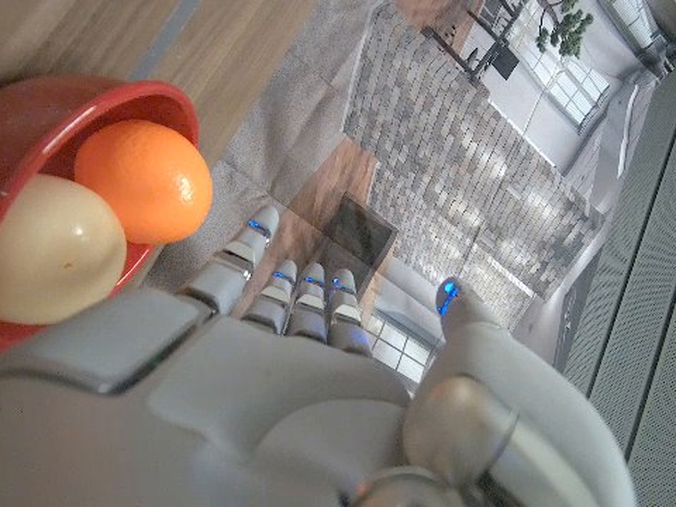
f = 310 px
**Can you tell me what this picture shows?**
A grey robotic hand with blue lights on its fingers reaches out beside a red bowl holding an orange and a pale round object, with a bright room tilted in the background.

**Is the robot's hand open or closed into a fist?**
The hand is open, with its thumb held apart from the fingers.

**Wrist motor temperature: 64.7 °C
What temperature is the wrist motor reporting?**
The wrist motor is reporting 64.7 °C.

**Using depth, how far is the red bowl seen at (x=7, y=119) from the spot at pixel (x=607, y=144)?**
I'd say 108cm.

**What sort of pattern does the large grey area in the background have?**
It has a pattern of many small rectangles in different shades of grey, like bricks or tiles.

